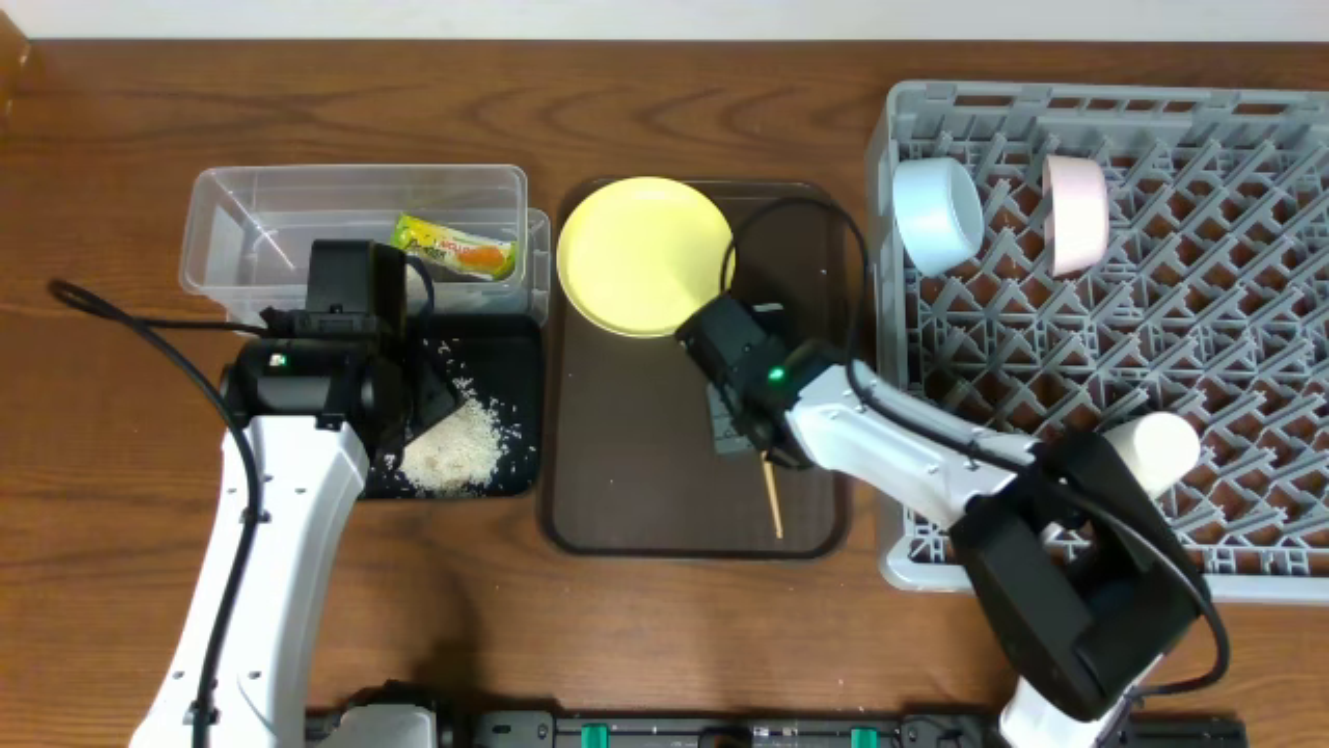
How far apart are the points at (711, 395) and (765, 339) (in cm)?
13.2
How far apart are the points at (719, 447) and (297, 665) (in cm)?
44.1
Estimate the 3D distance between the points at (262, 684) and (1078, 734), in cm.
45.7
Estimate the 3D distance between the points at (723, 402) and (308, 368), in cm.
40.1
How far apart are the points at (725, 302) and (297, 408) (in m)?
0.330
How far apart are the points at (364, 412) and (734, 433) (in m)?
0.379
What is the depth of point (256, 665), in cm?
42.9
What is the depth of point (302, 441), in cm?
49.4
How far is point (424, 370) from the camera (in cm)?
70.6
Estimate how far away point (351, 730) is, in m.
0.625
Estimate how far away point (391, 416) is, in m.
0.566
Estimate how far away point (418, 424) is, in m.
0.702
